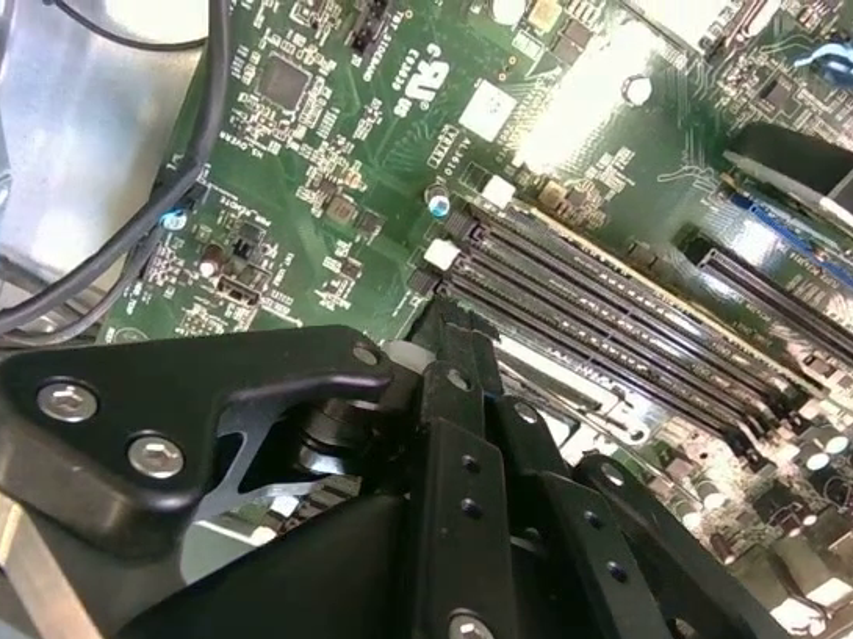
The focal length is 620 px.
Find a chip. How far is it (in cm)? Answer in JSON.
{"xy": [284, 82], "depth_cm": 17.0}
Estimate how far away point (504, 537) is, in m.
0.08
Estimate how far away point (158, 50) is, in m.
0.17
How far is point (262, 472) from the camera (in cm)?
10.2
